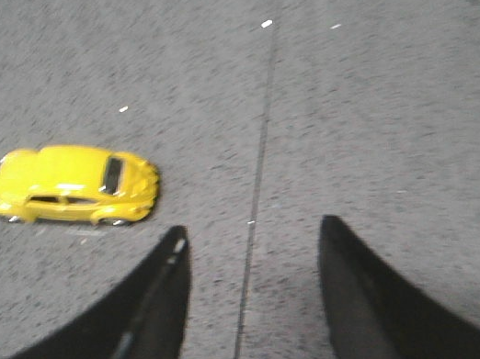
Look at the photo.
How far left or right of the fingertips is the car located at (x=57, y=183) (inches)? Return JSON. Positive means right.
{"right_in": -5}
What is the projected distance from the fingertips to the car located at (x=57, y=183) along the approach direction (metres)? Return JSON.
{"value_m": 0.15}
